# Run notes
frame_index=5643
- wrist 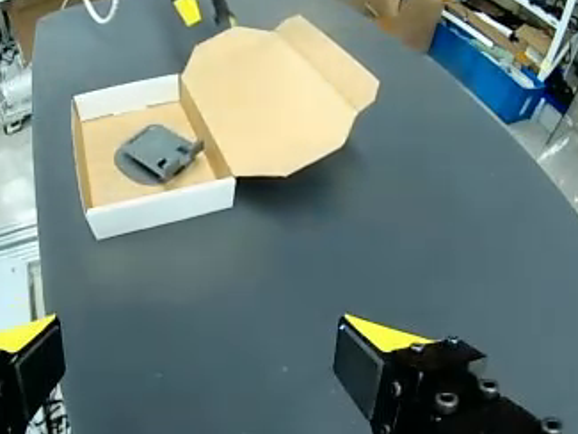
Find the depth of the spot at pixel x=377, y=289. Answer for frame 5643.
34.1cm
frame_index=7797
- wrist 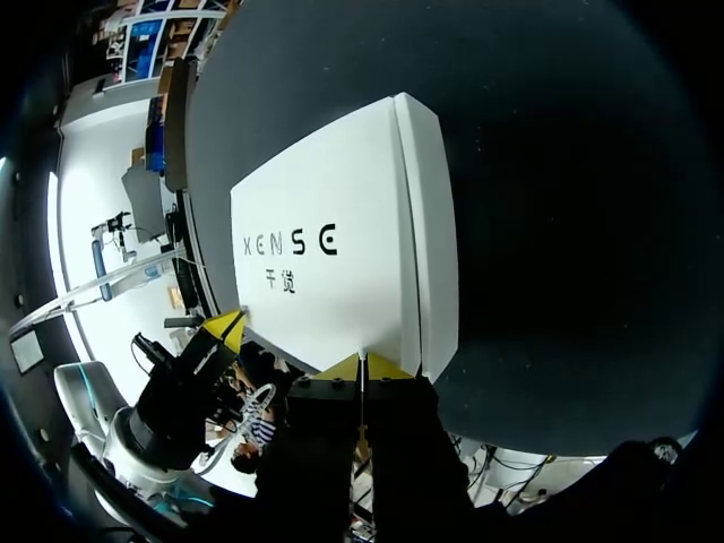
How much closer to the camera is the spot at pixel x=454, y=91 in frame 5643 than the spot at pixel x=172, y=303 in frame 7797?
175.0cm
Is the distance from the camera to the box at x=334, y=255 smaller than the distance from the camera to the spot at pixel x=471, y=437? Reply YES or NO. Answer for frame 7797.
YES
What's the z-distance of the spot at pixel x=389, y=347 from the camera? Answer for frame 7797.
9.7cm
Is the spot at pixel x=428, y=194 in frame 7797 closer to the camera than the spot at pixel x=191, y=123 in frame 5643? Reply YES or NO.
YES
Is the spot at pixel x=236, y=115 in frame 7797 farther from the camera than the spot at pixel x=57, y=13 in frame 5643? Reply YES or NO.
NO
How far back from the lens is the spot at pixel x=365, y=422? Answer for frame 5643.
26.4cm
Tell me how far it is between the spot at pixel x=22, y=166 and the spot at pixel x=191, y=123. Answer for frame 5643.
129.8cm
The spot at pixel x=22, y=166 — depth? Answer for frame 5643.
127.1cm
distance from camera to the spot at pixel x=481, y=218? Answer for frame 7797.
10.6cm
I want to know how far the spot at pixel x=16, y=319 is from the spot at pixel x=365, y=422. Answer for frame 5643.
101.4cm
